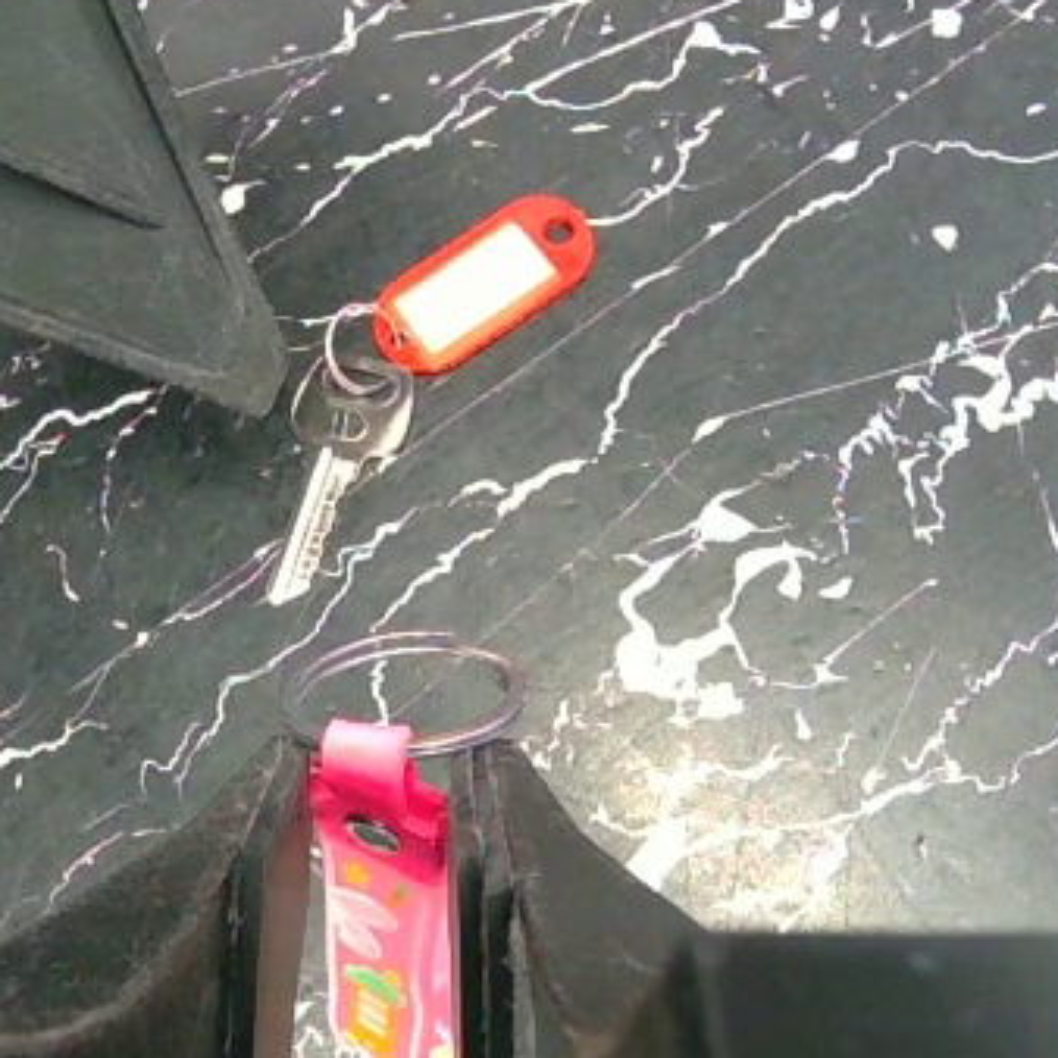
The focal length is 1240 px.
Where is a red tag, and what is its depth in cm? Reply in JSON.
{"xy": [527, 255], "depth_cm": 24.8}
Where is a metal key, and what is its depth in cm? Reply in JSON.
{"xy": [367, 427], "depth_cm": 24.5}
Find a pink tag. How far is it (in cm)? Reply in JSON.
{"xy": [380, 818], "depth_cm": 14.2}
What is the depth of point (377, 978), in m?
0.170
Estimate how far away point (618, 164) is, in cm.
25.3
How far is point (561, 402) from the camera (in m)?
0.243
